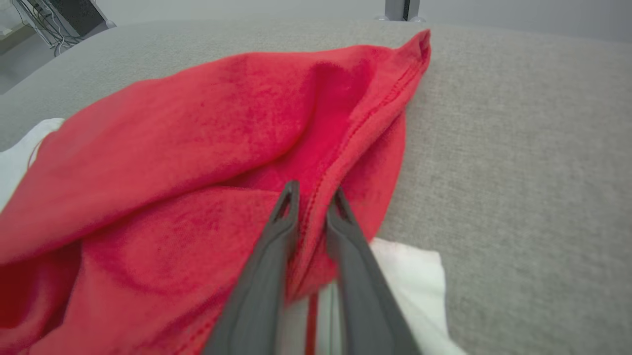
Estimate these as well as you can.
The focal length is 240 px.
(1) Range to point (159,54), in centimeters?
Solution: The camera is 26.3 cm from point (159,54).
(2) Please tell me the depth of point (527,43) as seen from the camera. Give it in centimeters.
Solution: 17.8 cm from the camera.
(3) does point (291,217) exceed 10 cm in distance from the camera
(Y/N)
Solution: N
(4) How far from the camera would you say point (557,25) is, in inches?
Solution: It's 14.5 in away.
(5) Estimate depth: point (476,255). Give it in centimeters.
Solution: The depth is 9.2 cm.
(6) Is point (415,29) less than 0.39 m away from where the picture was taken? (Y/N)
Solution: Y
